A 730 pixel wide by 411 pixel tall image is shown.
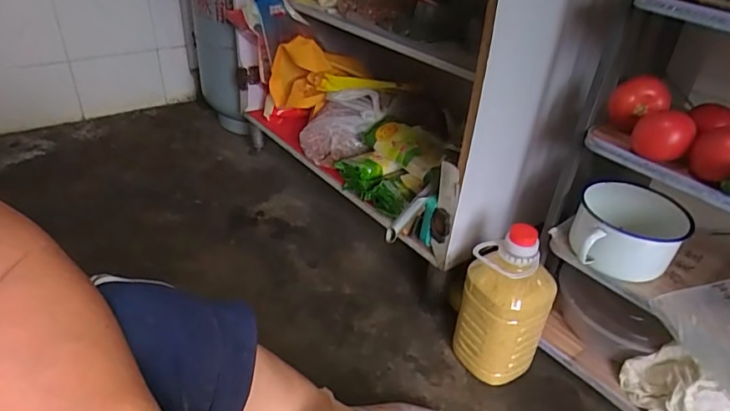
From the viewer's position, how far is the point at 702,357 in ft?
1.965

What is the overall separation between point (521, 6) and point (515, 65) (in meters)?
0.091

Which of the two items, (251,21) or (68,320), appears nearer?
(68,320)

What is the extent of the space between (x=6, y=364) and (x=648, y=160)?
2.103 ft

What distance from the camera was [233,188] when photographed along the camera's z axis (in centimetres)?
123.3

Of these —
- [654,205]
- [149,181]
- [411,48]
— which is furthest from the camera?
[149,181]

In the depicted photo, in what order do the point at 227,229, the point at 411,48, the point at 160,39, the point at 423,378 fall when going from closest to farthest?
the point at 423,378 < the point at 411,48 < the point at 227,229 < the point at 160,39

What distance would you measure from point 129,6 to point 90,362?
1.463 meters

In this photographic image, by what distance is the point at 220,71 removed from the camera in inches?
53.98

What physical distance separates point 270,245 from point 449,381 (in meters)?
0.458

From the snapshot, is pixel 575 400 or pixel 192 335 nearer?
pixel 192 335

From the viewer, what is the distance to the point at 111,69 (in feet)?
4.976

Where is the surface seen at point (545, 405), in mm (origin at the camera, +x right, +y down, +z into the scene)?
(272, 301, 752)

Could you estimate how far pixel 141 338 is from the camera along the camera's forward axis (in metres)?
0.319

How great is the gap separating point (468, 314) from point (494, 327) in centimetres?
4.9

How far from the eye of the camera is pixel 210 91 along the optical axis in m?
1.463

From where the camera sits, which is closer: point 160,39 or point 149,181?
point 149,181

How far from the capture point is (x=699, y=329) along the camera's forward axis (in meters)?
0.590

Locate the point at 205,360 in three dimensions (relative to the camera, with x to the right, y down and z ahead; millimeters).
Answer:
(-111, 108, 348)

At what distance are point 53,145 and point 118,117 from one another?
0.215 meters

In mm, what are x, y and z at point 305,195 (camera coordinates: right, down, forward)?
(-145, -23, 1213)

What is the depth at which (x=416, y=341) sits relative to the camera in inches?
33.53

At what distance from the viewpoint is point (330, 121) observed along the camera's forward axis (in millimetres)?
1074
